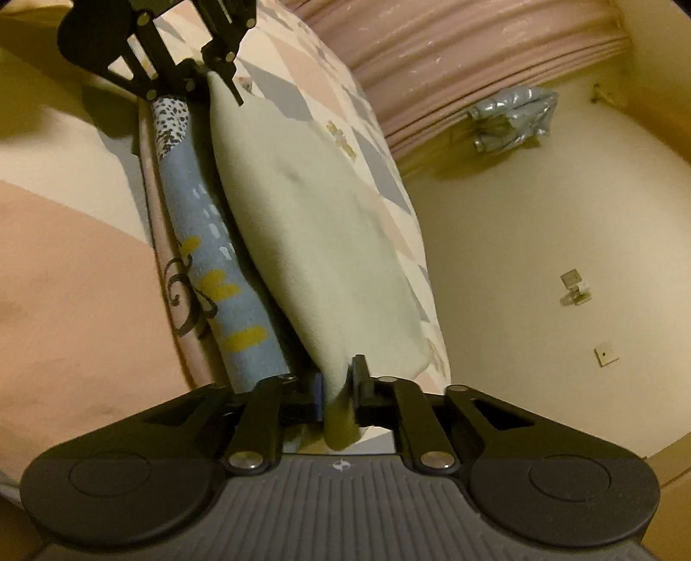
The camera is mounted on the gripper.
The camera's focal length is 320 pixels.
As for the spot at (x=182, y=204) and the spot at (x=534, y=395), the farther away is the spot at (x=534, y=395).
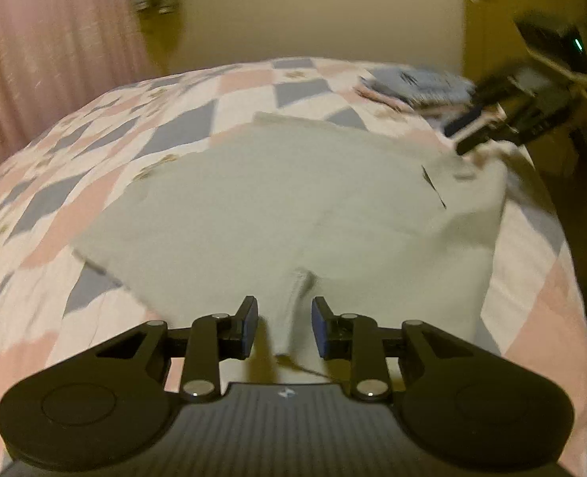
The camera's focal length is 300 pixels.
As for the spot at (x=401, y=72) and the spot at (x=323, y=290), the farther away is the spot at (x=401, y=72).
